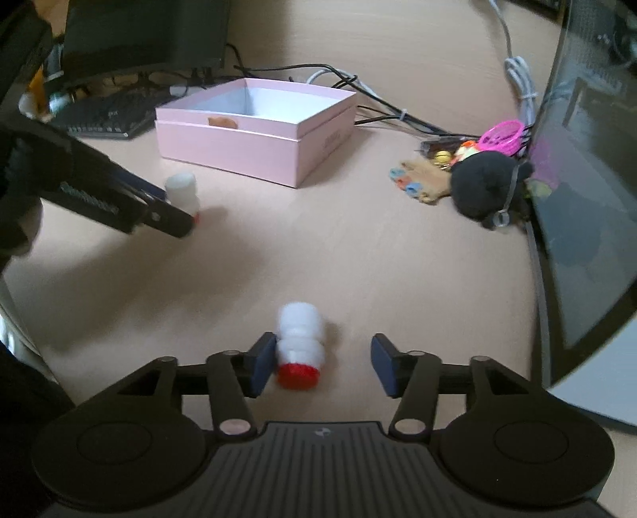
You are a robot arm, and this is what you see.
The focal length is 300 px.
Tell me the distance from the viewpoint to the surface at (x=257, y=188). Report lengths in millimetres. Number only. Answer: 289
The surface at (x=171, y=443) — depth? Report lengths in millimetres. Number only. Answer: 47
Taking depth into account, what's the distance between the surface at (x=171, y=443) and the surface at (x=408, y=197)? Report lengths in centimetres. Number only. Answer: 31.1
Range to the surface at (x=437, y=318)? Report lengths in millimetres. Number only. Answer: 199
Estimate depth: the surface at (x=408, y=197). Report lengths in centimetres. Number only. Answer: 30.9
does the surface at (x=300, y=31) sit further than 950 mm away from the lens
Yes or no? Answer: no
